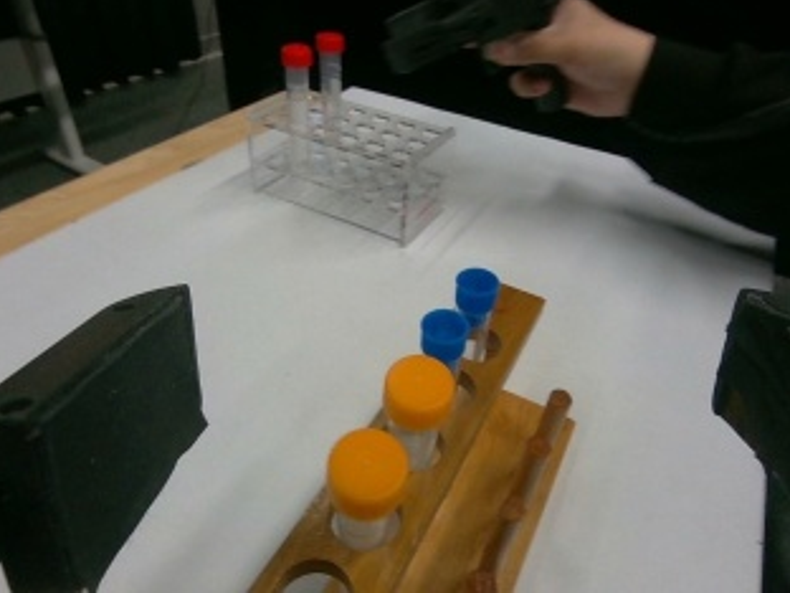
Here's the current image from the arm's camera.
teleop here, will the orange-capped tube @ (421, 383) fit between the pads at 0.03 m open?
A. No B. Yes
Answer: B. Yes
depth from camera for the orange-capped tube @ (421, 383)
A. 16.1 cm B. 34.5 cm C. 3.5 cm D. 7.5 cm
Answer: A. 16.1 cm
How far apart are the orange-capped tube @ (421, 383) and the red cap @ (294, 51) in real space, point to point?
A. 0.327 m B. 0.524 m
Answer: A. 0.327 m
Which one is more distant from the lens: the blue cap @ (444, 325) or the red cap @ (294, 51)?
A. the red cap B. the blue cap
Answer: A. the red cap
